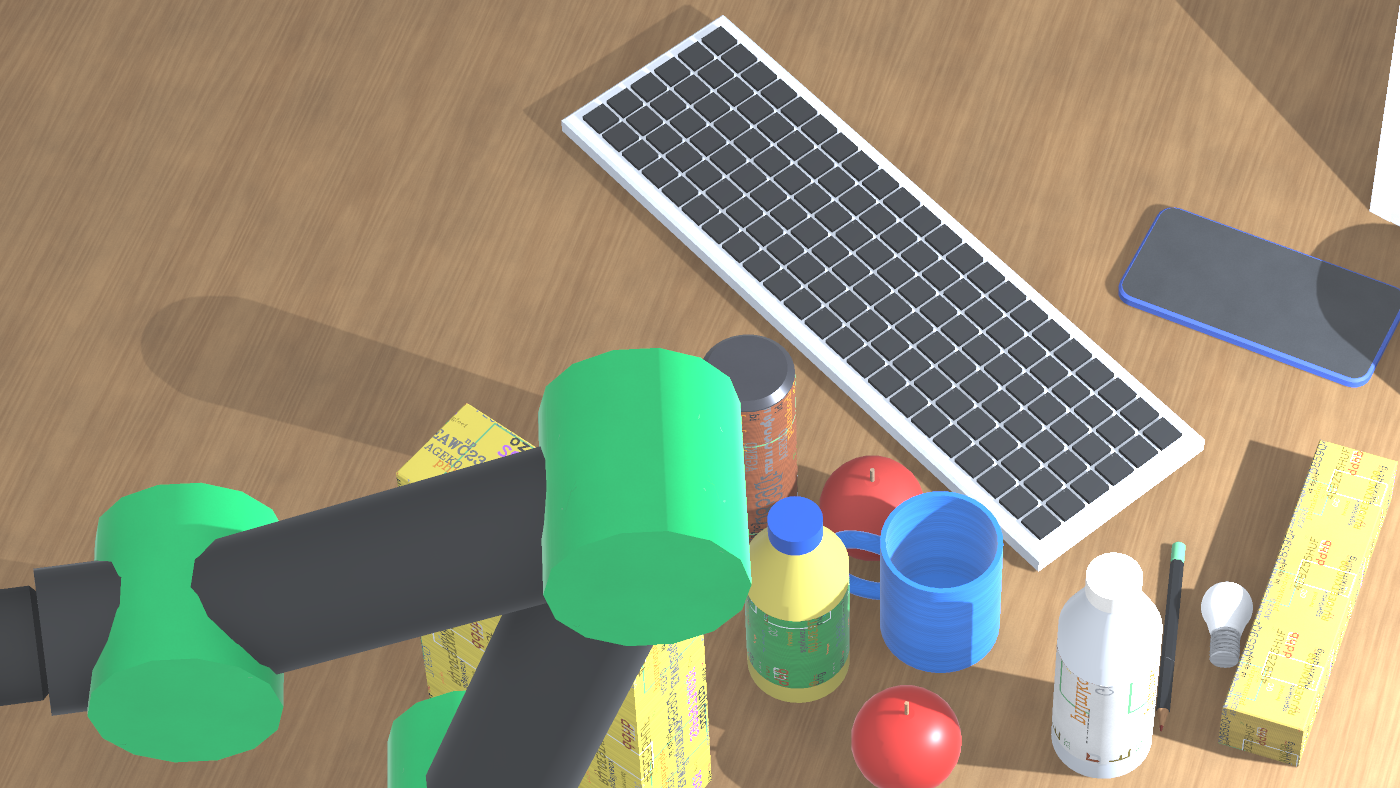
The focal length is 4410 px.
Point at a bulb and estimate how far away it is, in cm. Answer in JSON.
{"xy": [1226, 621], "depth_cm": 246.7}
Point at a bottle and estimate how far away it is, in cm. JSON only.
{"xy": [798, 605], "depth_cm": 239.3}
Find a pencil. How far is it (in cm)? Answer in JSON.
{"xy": [1170, 632], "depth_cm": 248.3}
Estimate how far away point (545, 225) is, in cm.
267.9
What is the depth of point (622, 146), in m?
2.69
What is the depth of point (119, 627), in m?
2.08
